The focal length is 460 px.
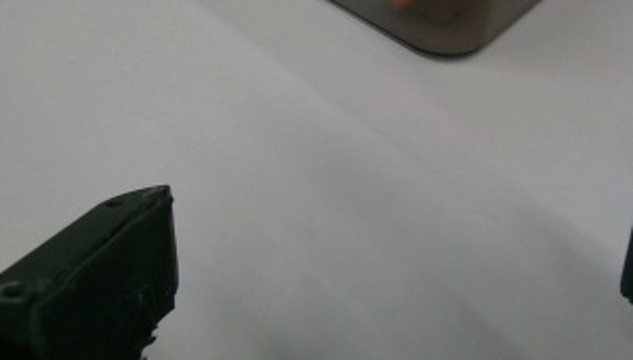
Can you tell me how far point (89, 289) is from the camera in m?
0.06

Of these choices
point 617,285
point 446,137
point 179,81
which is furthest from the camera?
point 179,81

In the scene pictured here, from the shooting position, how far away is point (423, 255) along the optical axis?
0.436 ft

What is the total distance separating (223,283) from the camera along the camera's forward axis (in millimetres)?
132

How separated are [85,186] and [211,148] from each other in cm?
4.2

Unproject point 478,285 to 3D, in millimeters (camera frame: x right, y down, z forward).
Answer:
(46, 30, 127)

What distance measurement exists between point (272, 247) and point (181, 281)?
2.7 centimetres

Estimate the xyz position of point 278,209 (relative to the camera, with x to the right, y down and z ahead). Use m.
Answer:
(-0.012, 0.009, 0.145)

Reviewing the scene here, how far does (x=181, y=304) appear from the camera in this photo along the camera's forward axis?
13.0cm

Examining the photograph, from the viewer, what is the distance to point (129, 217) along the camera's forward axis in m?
0.07

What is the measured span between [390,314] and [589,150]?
0.09m

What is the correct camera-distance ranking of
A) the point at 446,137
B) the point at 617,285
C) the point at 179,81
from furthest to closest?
the point at 179,81
the point at 446,137
the point at 617,285

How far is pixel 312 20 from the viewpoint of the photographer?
7.76 inches

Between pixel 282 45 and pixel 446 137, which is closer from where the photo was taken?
pixel 446 137

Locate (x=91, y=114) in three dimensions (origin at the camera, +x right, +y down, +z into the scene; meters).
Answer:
(-0.082, -0.024, 0.173)

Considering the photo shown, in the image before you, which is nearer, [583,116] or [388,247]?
[388,247]

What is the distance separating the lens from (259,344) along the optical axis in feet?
0.40

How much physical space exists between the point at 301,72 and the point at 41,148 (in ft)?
0.31

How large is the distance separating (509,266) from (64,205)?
0.454ft

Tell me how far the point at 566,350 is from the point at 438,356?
0.03 metres

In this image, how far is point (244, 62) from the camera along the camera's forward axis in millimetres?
184

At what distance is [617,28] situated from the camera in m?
0.18
